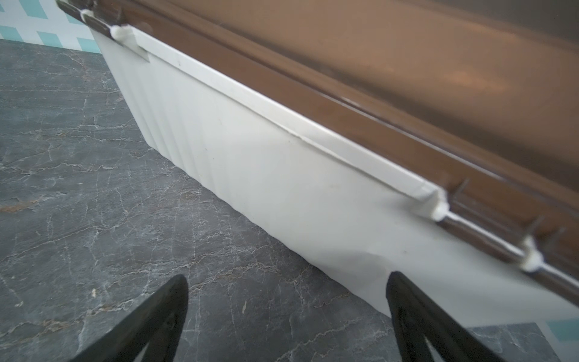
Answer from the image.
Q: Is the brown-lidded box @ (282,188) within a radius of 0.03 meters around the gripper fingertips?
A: no
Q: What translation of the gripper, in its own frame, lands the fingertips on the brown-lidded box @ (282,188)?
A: left: 0.003 meters, up: 0.026 meters and forward: 0.045 meters
